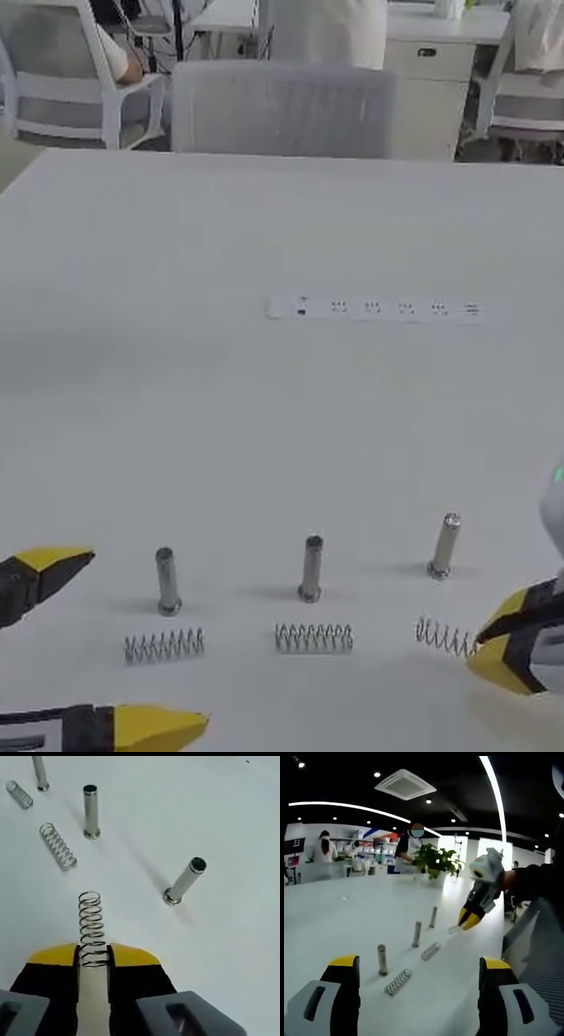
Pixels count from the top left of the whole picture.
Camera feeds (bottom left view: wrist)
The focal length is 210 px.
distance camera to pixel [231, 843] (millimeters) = 229
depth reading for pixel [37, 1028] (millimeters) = 45
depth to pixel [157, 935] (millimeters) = 170
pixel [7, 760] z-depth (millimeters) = 229
